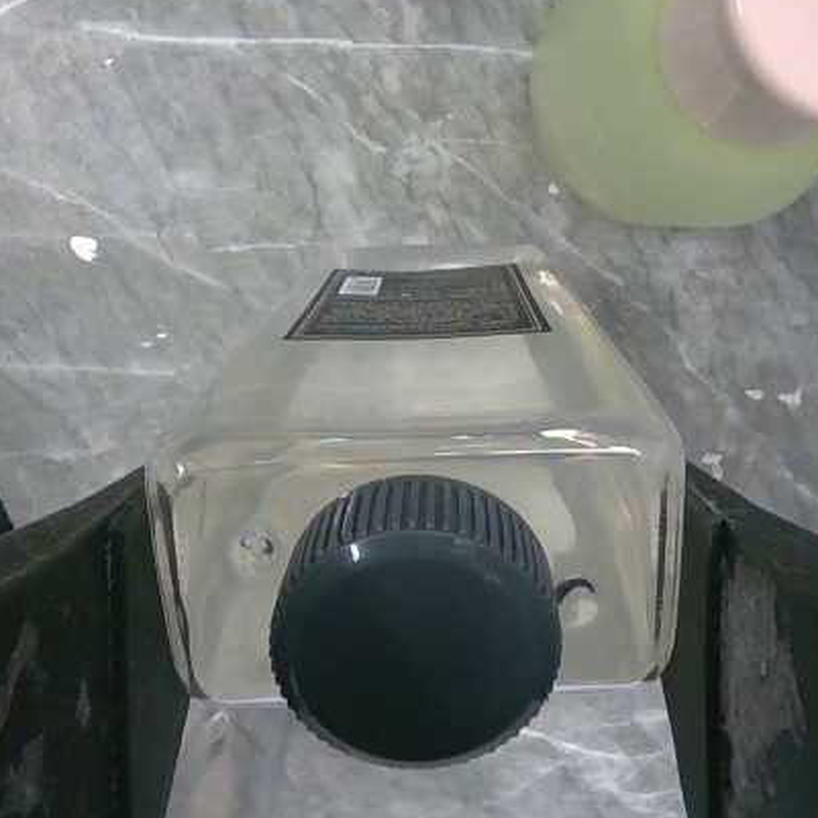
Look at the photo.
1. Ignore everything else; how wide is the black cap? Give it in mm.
33
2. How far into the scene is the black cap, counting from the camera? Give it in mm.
92
